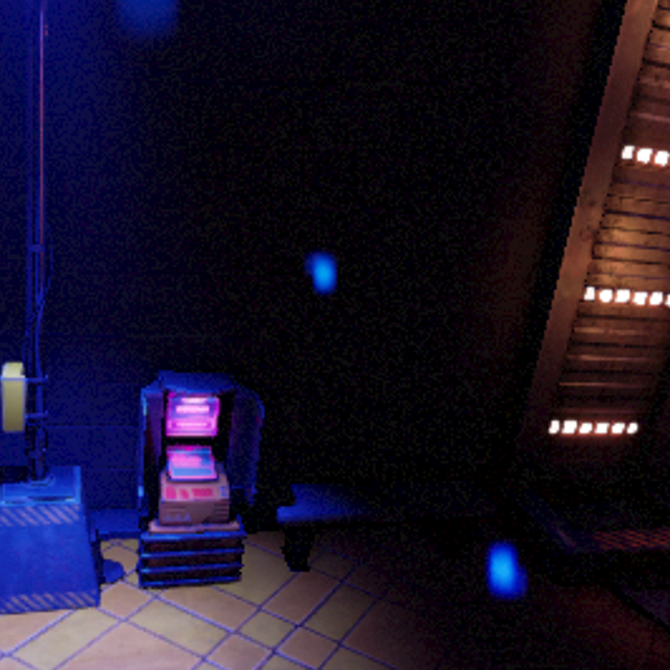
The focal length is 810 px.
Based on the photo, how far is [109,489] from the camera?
879cm

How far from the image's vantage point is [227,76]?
7763 millimetres

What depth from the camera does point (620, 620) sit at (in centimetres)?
817

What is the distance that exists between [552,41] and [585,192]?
1584mm

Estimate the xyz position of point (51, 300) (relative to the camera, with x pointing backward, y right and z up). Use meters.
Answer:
(-7.99, -2.65, 0.28)

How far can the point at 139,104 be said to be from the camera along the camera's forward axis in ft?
25.1

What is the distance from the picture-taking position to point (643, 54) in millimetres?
8395

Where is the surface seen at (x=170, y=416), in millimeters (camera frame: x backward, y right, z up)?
(-7953, -1565, -827)

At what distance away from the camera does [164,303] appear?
327 inches

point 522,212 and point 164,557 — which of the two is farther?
point 522,212

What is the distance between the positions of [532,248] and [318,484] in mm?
3650

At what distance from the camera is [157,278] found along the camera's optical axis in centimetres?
819

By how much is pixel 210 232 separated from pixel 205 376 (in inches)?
56.6

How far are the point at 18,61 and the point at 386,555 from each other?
5961mm

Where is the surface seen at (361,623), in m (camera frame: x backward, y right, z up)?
(-7.64, 0.28, -2.83)

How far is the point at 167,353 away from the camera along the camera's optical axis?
27.8 ft

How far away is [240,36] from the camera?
768 cm

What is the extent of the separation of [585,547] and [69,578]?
5.38 meters

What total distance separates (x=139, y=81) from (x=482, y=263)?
158 inches
